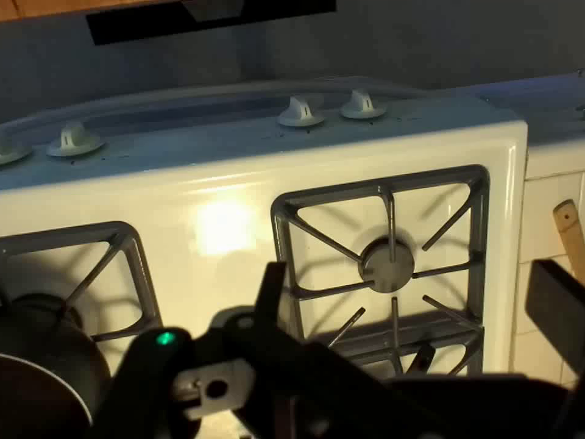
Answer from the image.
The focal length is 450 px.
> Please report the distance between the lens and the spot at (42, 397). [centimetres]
52.7 cm
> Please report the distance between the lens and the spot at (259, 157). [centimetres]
48.0 cm
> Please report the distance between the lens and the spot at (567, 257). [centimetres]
60.4 cm
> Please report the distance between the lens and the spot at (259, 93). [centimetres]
64.7 cm
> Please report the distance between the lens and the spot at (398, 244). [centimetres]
54.0 cm
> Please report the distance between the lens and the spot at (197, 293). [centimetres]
52.9 cm
